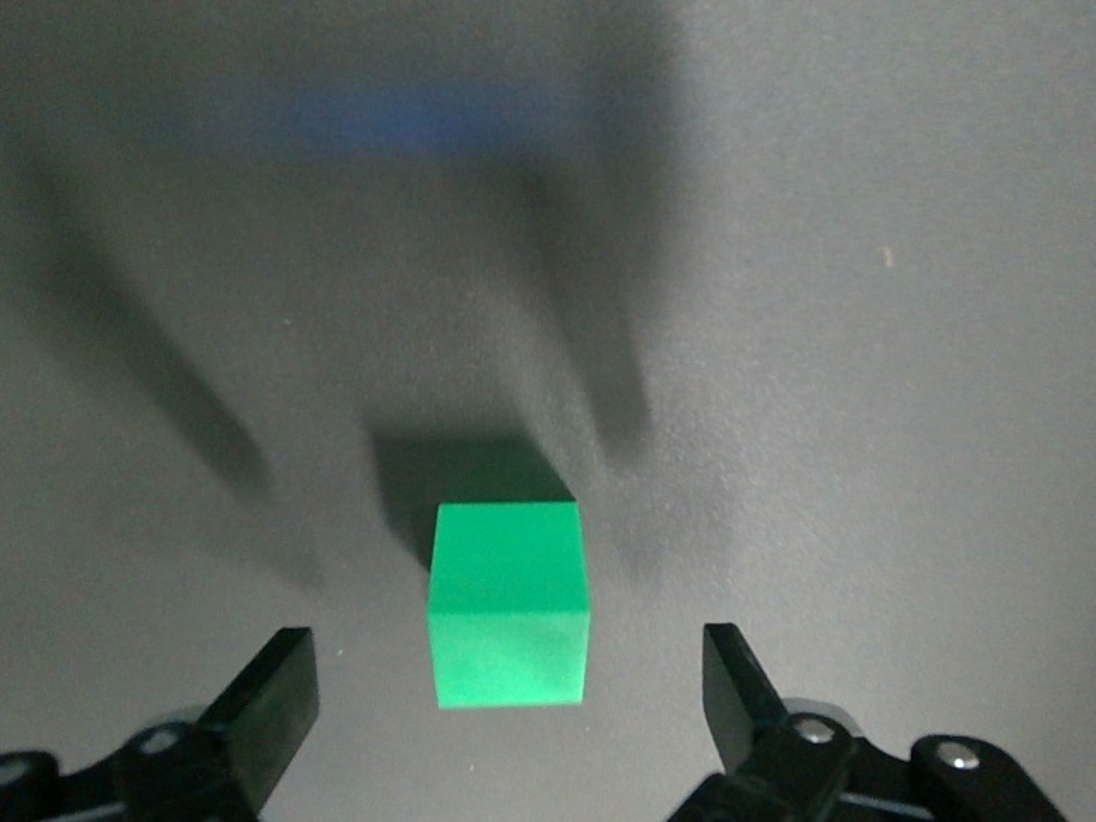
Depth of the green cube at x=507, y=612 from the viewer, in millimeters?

Around 141 mm.

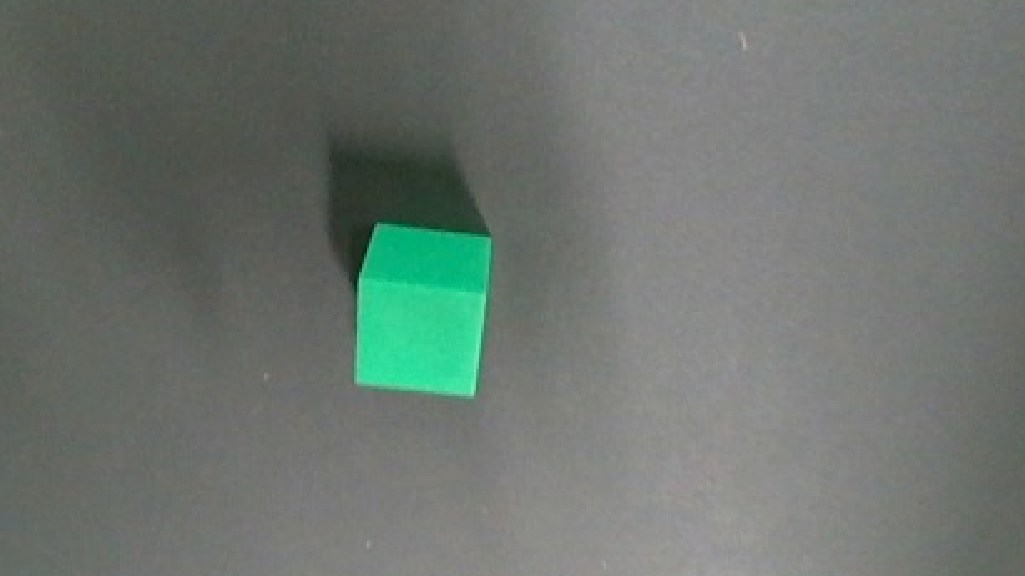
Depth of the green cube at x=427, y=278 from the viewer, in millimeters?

Around 265 mm.

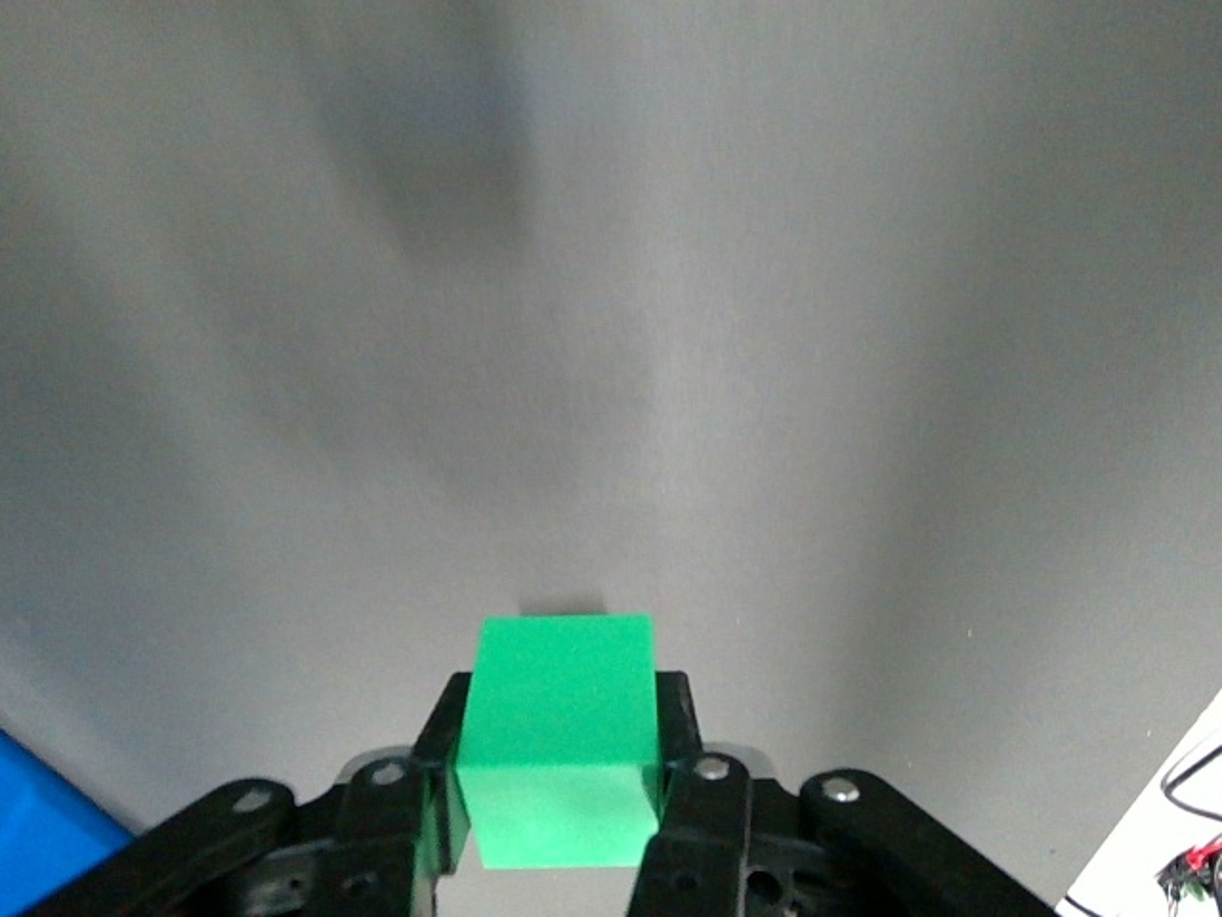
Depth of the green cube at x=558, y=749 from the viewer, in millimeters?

Around 128 mm.

